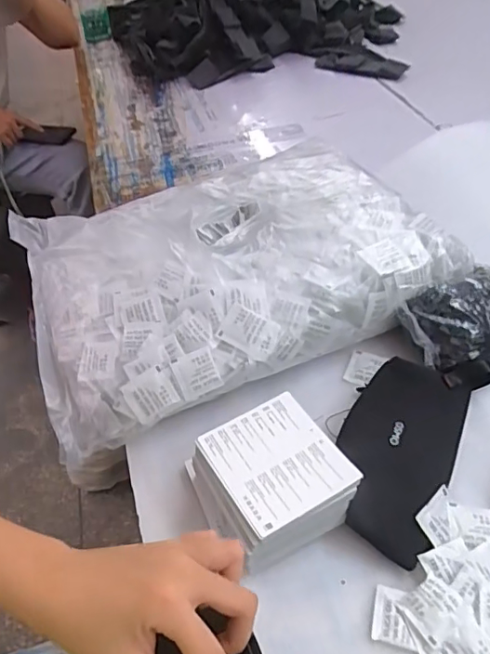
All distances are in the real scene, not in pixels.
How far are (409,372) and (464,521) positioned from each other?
0.141 metres

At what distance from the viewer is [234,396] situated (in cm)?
52.1

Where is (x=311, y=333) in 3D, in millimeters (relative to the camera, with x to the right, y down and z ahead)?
(65, 7, 517)

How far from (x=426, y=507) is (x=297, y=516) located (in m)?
0.113

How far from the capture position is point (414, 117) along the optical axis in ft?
3.462

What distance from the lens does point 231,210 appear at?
625 millimetres

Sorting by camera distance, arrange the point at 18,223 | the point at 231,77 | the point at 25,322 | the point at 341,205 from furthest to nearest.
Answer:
the point at 25,322 → the point at 231,77 → the point at 18,223 → the point at 341,205

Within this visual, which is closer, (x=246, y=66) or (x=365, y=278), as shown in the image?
(x=365, y=278)

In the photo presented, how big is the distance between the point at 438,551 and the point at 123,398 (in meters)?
0.293

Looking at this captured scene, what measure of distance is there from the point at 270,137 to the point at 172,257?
54.1 cm

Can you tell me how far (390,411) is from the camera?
1.532ft

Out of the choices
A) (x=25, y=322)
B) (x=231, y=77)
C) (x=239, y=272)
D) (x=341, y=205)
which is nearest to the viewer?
(x=239, y=272)

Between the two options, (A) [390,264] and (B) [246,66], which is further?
(B) [246,66]

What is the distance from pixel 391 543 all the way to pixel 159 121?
91.4cm

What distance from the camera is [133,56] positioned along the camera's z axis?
132.4 centimetres

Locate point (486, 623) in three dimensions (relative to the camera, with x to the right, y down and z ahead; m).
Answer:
(0.169, 0.209, 0.366)

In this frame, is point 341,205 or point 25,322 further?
point 25,322

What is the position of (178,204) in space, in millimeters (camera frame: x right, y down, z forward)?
(-81, -148, 644)

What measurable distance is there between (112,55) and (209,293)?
1.117 metres

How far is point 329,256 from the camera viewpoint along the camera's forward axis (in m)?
0.550

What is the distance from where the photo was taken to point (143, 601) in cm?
27.0

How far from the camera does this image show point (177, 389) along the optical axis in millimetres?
483

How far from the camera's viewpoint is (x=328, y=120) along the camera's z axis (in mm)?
1090
